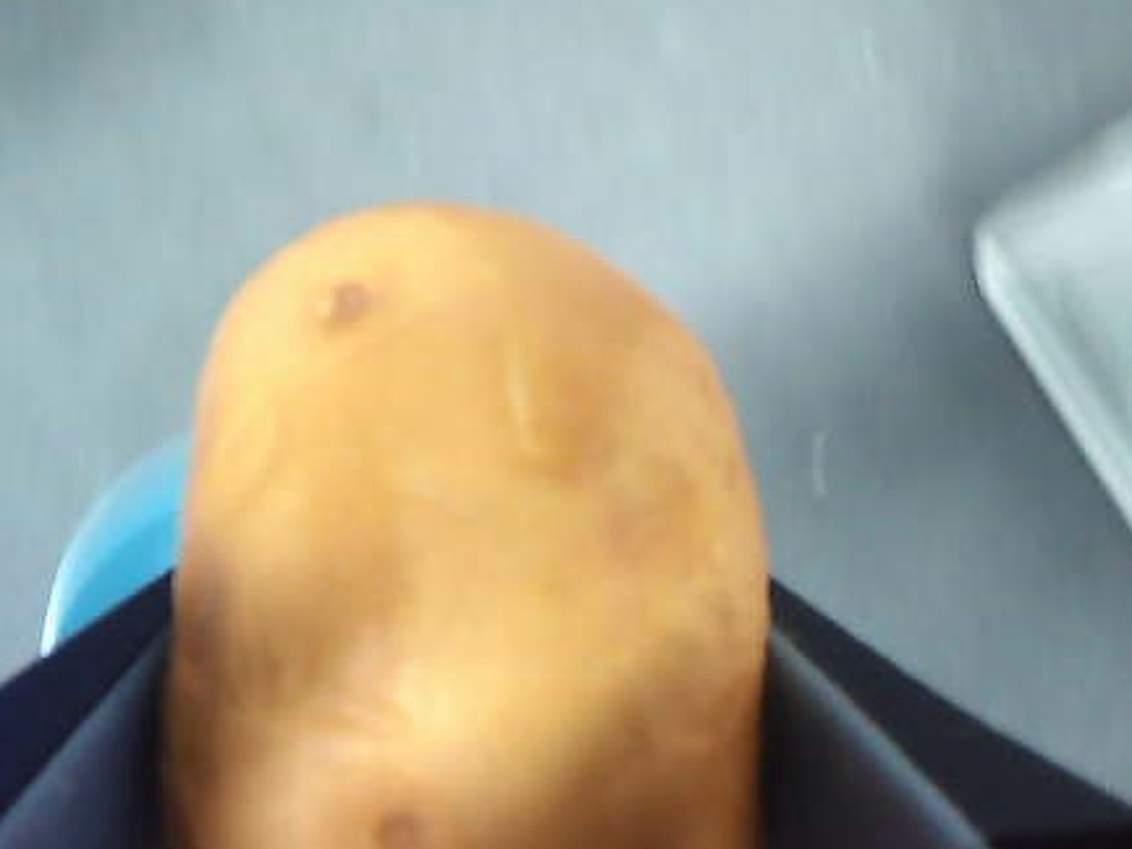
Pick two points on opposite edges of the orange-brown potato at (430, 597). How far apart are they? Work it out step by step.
Physical span ≈ 5.2 cm
Edge pixels: (174, 597), (766, 597)
Span in pixels = 766 - 174 = 592 px
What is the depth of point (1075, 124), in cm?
41.9
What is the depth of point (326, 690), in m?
0.086
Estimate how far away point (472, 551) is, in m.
0.088
